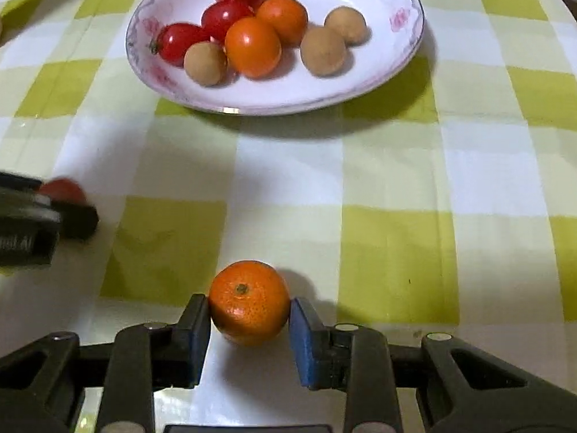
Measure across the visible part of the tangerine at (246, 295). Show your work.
True span ≈ 2.9 cm
Edge pixels: (233, 263), (266, 341)
Apparent span = √((266 - 233)² + (341 - 263)²) = 85 px
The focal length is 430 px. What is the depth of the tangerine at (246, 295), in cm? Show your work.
Depth = focal length × true span / apparent span = 430 × 2.9 / 85 = 14.7 cm
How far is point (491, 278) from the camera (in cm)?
17.4
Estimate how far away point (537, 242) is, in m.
0.177
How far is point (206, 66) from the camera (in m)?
0.231
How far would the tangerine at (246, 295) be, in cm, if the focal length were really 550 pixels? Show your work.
Depth = focal length × true span / apparent span = 550 × 2.9 / 85 = 18.8 cm
